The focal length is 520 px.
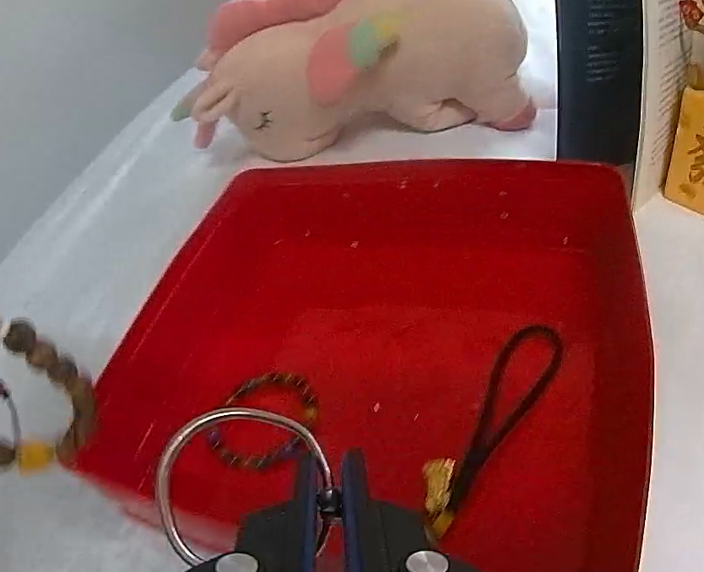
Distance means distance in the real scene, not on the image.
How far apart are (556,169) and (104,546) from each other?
1.093 ft

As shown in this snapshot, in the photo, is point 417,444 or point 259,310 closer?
point 417,444

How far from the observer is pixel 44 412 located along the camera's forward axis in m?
0.33

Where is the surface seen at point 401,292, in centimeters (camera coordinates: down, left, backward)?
(0.4, -3.1, -32.5)

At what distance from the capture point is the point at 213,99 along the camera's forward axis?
0.40m

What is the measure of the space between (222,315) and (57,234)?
0.32m

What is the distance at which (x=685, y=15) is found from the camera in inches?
10.04

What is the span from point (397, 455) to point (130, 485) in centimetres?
14.7

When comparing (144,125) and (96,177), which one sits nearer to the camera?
(96,177)

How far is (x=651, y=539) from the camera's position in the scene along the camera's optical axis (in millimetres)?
182

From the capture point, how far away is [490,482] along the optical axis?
0.22 meters

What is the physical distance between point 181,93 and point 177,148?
0.20 meters

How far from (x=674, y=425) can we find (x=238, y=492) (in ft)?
0.74

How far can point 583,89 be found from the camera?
12.47 inches

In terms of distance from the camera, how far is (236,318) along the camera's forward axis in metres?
0.34

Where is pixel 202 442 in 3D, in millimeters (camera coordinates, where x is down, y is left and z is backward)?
(88, 85, -276)

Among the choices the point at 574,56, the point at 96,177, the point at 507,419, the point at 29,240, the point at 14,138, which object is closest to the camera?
the point at 507,419

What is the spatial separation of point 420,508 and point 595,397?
105 mm

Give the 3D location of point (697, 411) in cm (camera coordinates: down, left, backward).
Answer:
(5.9, -17.8, -21.7)

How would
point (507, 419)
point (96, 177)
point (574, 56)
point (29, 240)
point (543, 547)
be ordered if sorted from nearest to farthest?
point (543, 547) → point (507, 419) → point (574, 56) → point (29, 240) → point (96, 177)

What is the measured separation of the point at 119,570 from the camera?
0.747ft

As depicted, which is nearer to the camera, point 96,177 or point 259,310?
point 259,310

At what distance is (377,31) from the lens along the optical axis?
0.36 m
